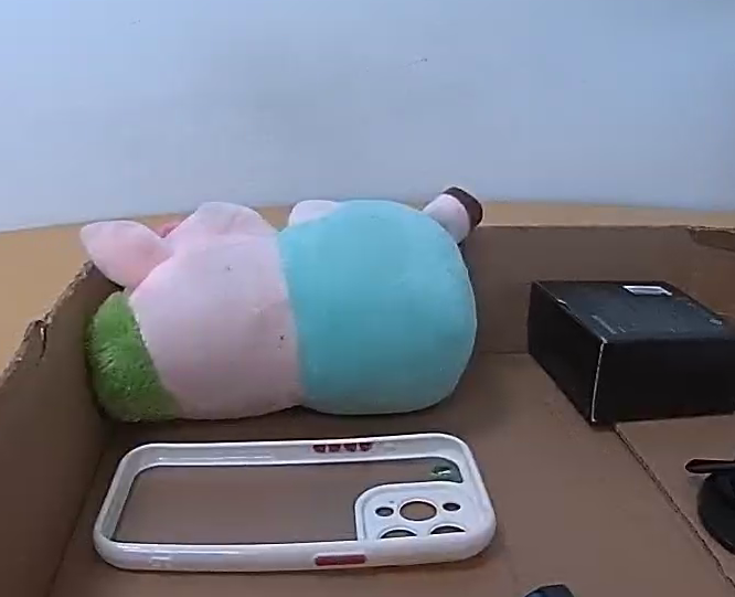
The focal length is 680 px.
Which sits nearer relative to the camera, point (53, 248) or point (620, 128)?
point (53, 248)

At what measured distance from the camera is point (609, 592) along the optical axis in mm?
232

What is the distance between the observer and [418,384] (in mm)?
350

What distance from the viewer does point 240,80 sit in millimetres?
779

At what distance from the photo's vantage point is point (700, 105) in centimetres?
92.5

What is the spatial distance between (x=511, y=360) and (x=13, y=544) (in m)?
0.324

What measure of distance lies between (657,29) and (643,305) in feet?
2.220

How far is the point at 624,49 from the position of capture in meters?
0.872

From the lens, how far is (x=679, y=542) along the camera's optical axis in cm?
26.0

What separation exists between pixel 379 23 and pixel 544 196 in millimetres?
322

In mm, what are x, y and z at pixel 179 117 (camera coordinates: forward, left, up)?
(780, 218, 224)

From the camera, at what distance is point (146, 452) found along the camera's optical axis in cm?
30.4

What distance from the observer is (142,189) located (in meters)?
0.804

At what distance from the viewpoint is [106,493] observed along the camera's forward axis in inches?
11.04

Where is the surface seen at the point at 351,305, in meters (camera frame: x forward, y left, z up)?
(0.333, 0.008, -0.003)

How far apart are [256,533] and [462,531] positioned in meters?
0.084

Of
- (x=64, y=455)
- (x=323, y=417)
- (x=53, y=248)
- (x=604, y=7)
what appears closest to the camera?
(x=64, y=455)

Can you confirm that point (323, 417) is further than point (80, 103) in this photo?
No

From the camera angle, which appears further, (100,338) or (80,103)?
(80,103)

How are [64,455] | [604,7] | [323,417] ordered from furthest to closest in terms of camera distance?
[604,7], [323,417], [64,455]

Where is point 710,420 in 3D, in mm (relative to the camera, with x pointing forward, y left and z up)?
(358, -204, -62)

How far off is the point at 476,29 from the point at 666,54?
312 mm

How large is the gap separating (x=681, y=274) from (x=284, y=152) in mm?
515
